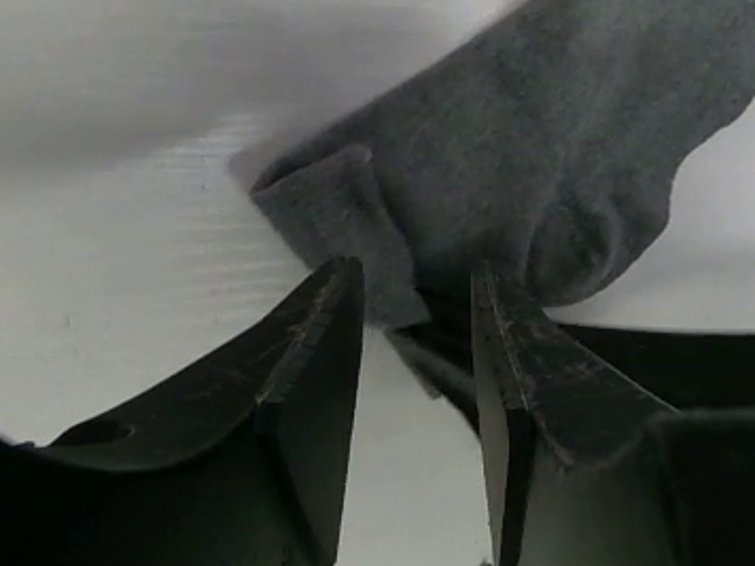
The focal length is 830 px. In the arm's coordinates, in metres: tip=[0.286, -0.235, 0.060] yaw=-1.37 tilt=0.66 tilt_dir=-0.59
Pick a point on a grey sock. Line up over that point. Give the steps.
Grey sock: pixel (529, 155)
Where the gripper would land: (319, 178)
Gap right in the picture ~ 0.057 m
Gap up in the picture ~ -0.007 m, ignoring height (the point only appears above the landing spot because of the viewpoint)
Picture right, in the arm's axes = (cos(yaw), sin(yaw)) = (cos(-1.37), sin(-1.37)) = (0.199, -0.980)
Picture up, in the arm's axes = (-sin(yaw), cos(yaw)) = (0.980, 0.199)
Move = gap right * picture right + gap up * picture up = 0.057 * (0.199, -0.980) + (-0.007) * (0.980, 0.199) = (0.004, -0.057) m
New position = tip + move = (0.286, -0.235) + (0.004, -0.057) = (0.290, -0.292) m
Distance to move = sqrt(0.004**2 + (-0.057)**2) = 0.057 m
Lined up to begin with (within 0.02 m)? 0.057 >= 0.02, so no
